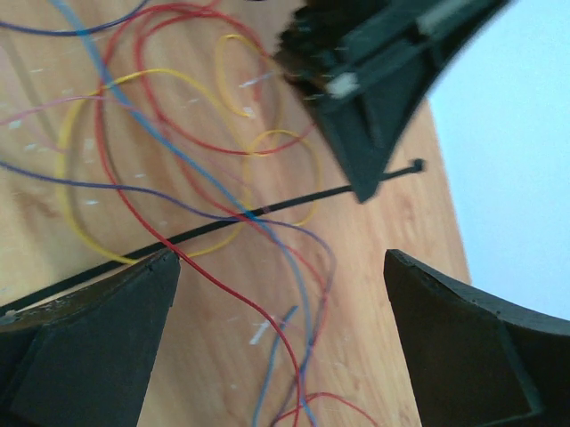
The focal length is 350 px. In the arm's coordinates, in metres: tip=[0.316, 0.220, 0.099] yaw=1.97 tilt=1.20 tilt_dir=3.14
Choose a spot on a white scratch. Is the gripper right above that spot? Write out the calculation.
White scratch: at (265, 324)
Where the gripper would land: (176, 260)
Offset right in the image ≈ 0.071 m
Offset up in the image ≈ -0.044 m
Image right, in the arm's axes = (cos(yaw), sin(yaw)) = (cos(1.97), sin(1.97)) = (-0.389, 0.921)
Image up, in the arm's axes = (-sin(yaw), cos(yaw)) = (-0.921, -0.389)
Move = offset right × image right + offset up × image up = 0.071 × (-0.389, 0.921) + (-0.044) × (-0.921, -0.389) = (0.013, 0.083) m
New position = tip + move = (0.316, 0.220) + (0.013, 0.083) = (0.329, 0.303) m
Distance to move = √(0.013² + 0.083²) = 0.084 m
Lined up (within 0.02 m)? 0.084 ≥ 0.02, so no
